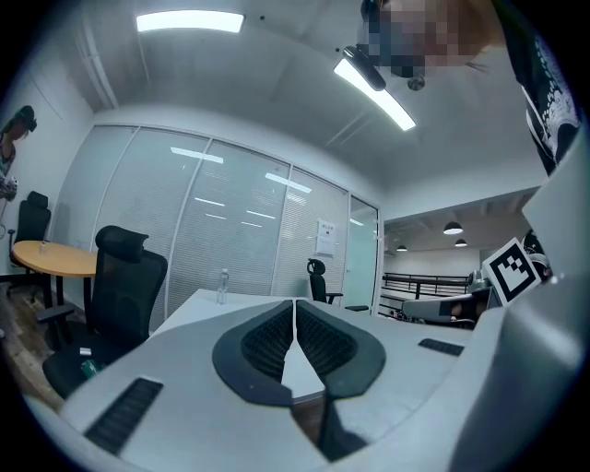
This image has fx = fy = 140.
Measured from the camera, the farther of the surface at (370, 171) and the surface at (249, 216) is the surface at (370, 171).
Between the surface at (164, 223) and the surface at (363, 155), the lens is nearest to the surface at (164, 223).
Measured from the camera, the surface at (213, 241) is 1.28 m away.
The camera sees the surface at (330, 196) at a depth of 2.02 m.
As the crow flies, the surface at (330, 196) to the surface at (287, 108) is 1.75 m.
The camera sees the surface at (287, 108) at a depth of 1.91 m.
